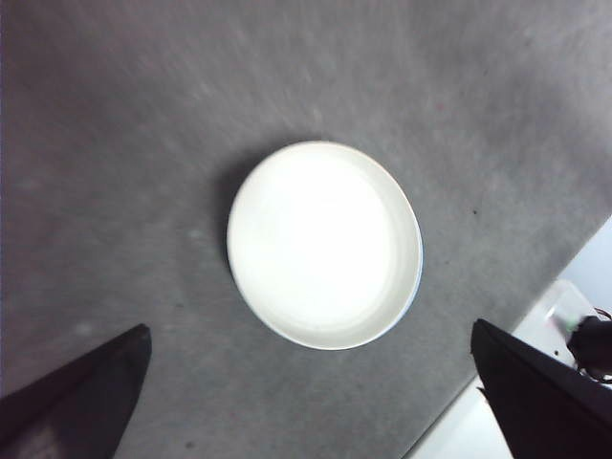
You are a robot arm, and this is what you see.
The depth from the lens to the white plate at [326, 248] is 17.5 in.
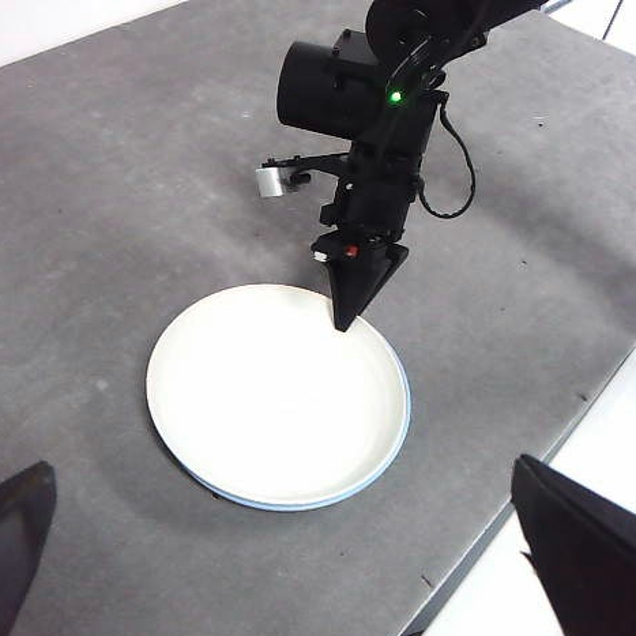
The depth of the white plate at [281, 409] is 19.2 in.
